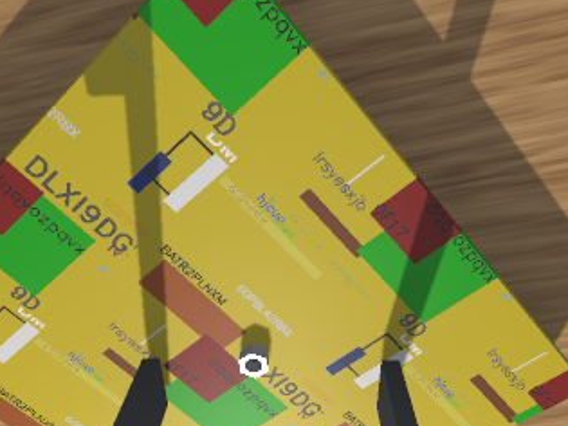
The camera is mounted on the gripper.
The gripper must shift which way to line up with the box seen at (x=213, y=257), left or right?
Relative to the gripper, the box seen at (x=213, y=257) is on the left.
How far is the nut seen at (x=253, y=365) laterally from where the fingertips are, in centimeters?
In the left-right direction, the nut seen at (x=253, y=365) is displaced from the claw by 0.6 centimeters to the left.
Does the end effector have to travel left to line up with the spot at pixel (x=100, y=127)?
yes
